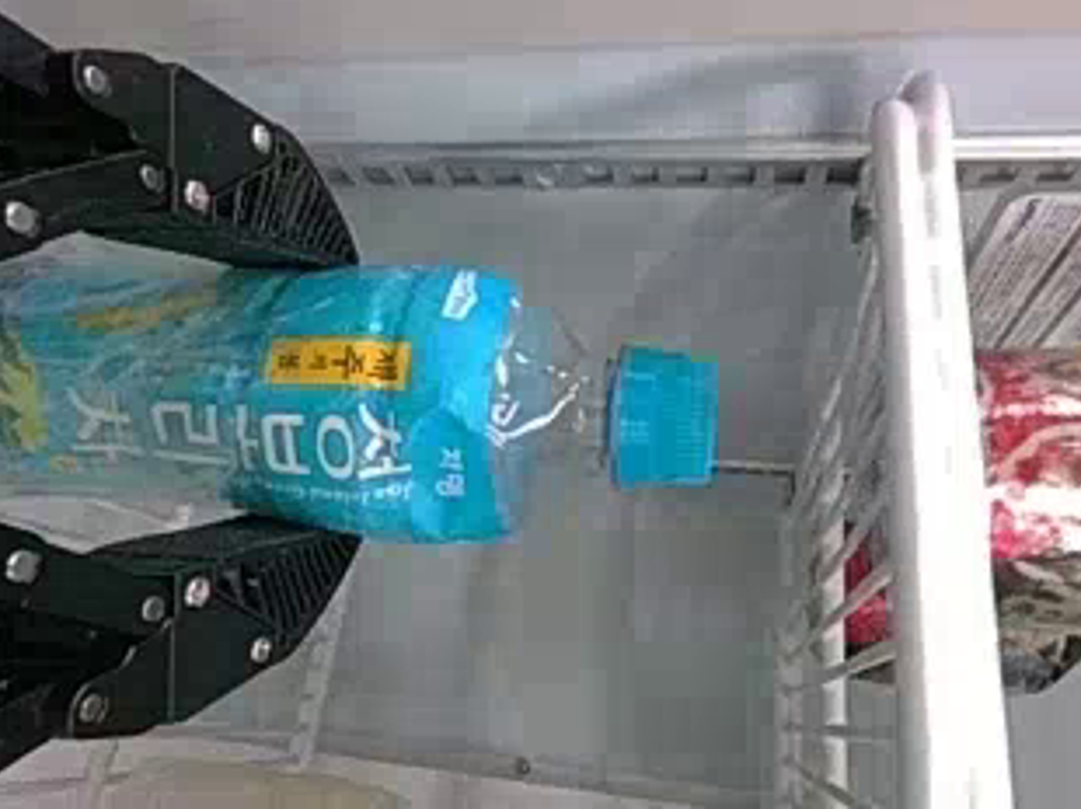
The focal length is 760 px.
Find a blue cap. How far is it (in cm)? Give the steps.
Pixel: (664, 416)
Edge pixels: (660, 350), (660, 482)
Size in the image = 482 - 350 = 132 px
Actual size ~ 3.1 cm
Distance = focal length * actual size / size in the image = 760 * 3.1 / 132 = 17.8 cm
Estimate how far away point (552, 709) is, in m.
0.46
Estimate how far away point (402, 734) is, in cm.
46.8
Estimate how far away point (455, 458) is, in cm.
16.0
